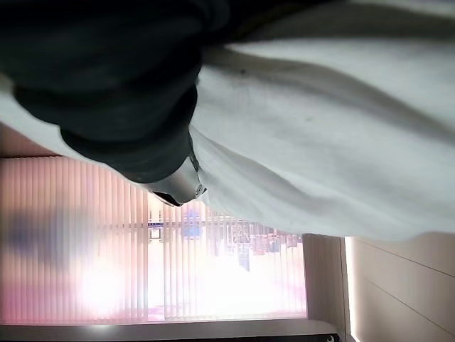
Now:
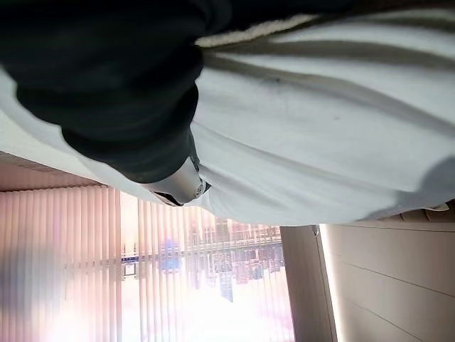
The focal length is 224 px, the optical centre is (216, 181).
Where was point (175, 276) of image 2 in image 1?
[196, 242]
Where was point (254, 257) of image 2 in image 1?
[272, 232]
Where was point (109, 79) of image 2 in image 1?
moved
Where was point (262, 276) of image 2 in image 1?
[279, 250]
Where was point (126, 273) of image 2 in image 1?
[152, 237]
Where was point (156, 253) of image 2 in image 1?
[179, 220]
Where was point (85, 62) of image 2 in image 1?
moved
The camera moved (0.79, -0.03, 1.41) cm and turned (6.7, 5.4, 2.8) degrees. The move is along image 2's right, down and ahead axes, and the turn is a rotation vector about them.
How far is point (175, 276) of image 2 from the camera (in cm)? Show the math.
Match in image 1: (196, 242)
Lens distortion: small
With the camera's turn undone = (196, 242) rotated by (-6.7, -5.4, -2.8) degrees = (177, 274)
Disparity in x = 177 - 175 = 2 px, too small to triangulate
Estimated depth ≈ 154.4 cm
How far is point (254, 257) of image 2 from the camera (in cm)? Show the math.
Match in image 1: (272, 232)
Lens distortion: small
With the camera's turn undone = (272, 232) rotated by (-6.7, -5.4, -2.8) degrees = (255, 257)
Disparity in x = 255 - 254 = 1 px, too small to triangulate
Estimated depth ≈ 161.5 cm
